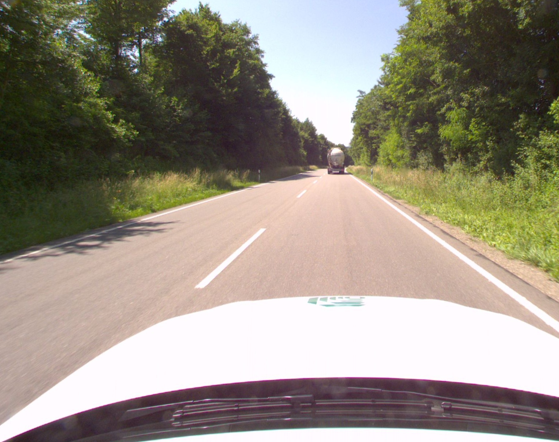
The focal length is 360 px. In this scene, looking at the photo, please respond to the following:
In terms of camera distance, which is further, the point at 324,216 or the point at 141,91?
the point at 141,91

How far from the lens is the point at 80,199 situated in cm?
1215

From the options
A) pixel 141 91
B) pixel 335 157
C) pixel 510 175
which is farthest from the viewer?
pixel 335 157

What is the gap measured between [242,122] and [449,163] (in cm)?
2288

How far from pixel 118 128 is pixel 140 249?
15.1 m

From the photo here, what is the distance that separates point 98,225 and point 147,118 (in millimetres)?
16568

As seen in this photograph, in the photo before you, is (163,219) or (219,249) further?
(163,219)

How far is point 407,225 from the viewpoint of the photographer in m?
8.43

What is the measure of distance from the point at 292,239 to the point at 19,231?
6485 millimetres

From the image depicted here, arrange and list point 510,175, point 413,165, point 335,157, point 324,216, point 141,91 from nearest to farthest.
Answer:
point 324,216 < point 510,175 < point 141,91 < point 413,165 < point 335,157

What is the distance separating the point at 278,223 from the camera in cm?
934

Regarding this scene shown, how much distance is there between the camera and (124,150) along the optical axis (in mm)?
22427

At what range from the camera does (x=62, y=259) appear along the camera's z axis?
680cm

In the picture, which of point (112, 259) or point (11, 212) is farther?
point (11, 212)

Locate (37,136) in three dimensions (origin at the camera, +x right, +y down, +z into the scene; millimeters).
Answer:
(-9910, -3608, 16059)

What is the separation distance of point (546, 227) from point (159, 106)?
2323 centimetres

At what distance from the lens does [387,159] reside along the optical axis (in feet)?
131

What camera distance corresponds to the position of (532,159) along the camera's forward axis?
432 inches

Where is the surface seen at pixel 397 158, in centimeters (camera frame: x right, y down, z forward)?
(1247, -642, 3544)

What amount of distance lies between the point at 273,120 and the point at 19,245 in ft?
127

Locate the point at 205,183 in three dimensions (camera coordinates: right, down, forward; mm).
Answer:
(-3928, -2117, 20379)

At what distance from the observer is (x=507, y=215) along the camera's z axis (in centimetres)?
841

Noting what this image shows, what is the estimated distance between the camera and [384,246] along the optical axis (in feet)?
21.1
